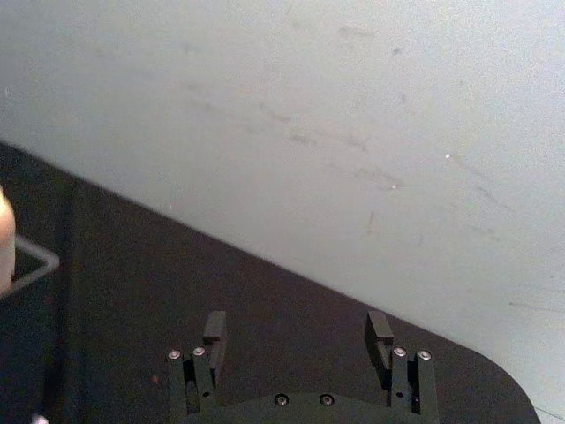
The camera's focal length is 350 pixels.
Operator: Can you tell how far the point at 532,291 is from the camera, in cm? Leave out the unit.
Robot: 38.6
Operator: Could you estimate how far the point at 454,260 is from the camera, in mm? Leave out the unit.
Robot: 398
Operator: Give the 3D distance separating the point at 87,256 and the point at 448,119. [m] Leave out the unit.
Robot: 0.398
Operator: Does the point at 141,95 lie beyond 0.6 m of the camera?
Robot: No
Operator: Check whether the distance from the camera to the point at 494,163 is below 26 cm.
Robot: No
